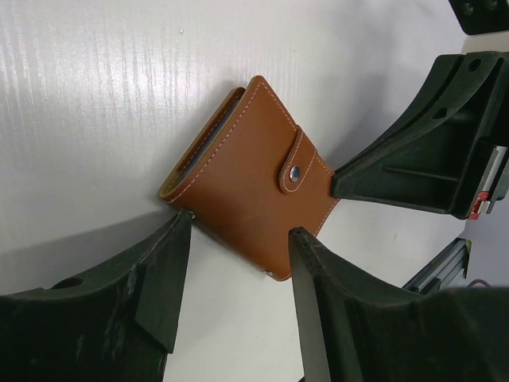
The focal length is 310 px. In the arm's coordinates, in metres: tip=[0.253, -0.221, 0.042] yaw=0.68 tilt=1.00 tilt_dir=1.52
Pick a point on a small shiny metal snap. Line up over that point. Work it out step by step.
Small shiny metal snap: at (296, 170)
Spot straight below the gripper: (228, 229)
Error right in the image ≈ 0.043 m
Error up in the image ≈ 0.026 m
Image right, in the arm's axes = (cos(yaw), sin(yaw)) = (cos(0.68), sin(0.68)) = (0.778, 0.629)
Image up, in the arm's axes = (-sin(yaw), cos(yaw)) = (-0.629, 0.778)
Move = error right × image right + error up × image up = 0.043 × (0.778, 0.629) + 0.026 × (-0.629, 0.778) = (0.017, 0.047) m
Target = tip + move = (0.253, -0.221) + (0.017, 0.047) = (0.270, -0.174) m
Length of the move = √(0.017² + 0.047²) = 0.050 m
Lined up already (within 0.02 m)? 0.050 ≥ 0.02, so no
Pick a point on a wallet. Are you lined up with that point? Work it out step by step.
Wallet: at (253, 179)
Spot straight below the gripper: (228, 229)
Error right in the image ≈ 0.013 m
Error up in the image ≈ 0.024 m
Image right, in the arm's axes = (cos(yaw), sin(yaw)) = (cos(0.68), sin(0.68)) = (0.778, 0.629)
Image up, in the arm's axes = (-sin(yaw), cos(yaw)) = (-0.629, 0.778)
Move = error right × image right + error up × image up = 0.013 × (0.778, 0.629) + 0.024 × (-0.629, 0.778) = (-0.005, 0.027) m
Target = tip + move = (0.253, -0.221) + (-0.005, 0.027) = (0.248, -0.194) m
Length of the move = √((-0.005)² + 0.027²) = 0.027 m
Lined up (within 0.02 m)? 0.027 ≥ 0.02, so no
